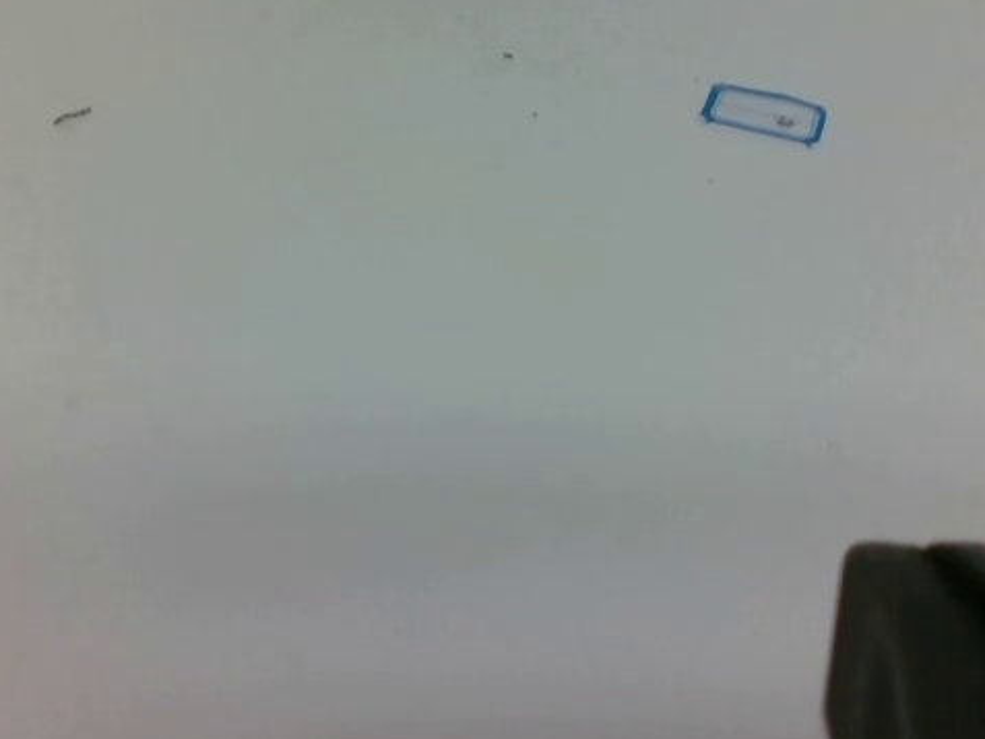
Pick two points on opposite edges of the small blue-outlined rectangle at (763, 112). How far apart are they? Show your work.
Physical span ≈ 3.4 cm
Endpoints: (707, 99), (822, 126)
Span in pixels = √((822 − 707)² + (126 − 99)²) = 118 px
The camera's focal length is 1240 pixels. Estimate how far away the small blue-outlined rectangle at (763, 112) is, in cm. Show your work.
Distance = focal length × physical span ÷ span in pixels = 1240 × 3.4 ÷ 118 = 35.7 cm
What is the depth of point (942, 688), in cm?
8.6
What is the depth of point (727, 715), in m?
0.249
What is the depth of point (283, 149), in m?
0.380
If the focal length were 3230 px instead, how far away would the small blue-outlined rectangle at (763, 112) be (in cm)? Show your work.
Distance = focal length × physical span ÷ span in pixels = 3230 × 3.4 ÷ 118 = 93.1 cm
